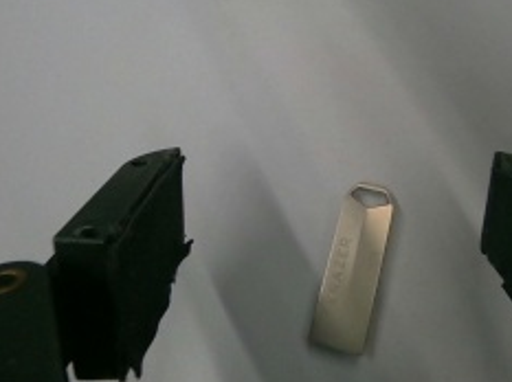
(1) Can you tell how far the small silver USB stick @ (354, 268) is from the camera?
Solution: 11 cm or so.
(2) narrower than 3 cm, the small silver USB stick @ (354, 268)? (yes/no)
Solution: Yes
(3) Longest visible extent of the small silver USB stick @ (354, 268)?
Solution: 4 cm, roughly.
